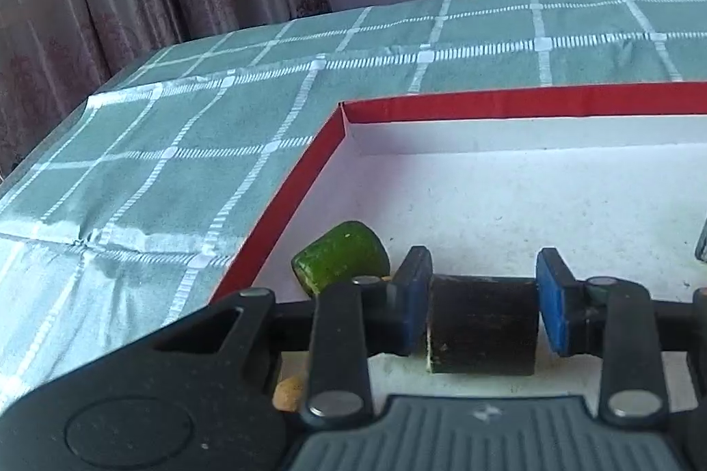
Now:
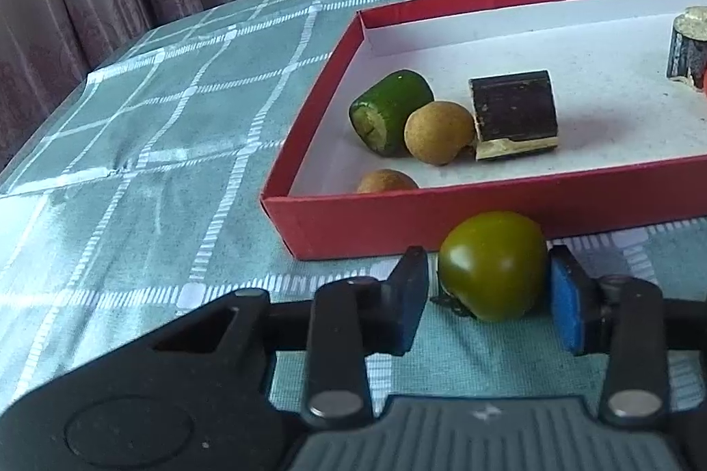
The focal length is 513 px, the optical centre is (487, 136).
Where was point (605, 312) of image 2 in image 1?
on the gripper
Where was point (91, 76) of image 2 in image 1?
[91, 99]
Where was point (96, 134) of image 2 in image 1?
[78, 179]
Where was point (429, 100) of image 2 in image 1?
[385, 268]
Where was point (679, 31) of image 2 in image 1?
out of view
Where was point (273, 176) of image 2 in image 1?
hidden
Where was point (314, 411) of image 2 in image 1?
on the gripper
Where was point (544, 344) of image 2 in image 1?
out of view
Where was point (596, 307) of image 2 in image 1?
on the gripper
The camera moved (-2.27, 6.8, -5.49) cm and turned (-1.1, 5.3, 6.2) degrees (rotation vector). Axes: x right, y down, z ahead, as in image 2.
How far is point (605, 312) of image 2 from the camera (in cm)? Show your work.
Match in image 1: it moves with the camera, so can't triangulate
Depth by eye ≈ 9.9 cm
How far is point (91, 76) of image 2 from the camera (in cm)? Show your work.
Match in image 1: (91, 99)
Lens distortion: too large to triangulate
Depth by eye ≈ 44.0 cm
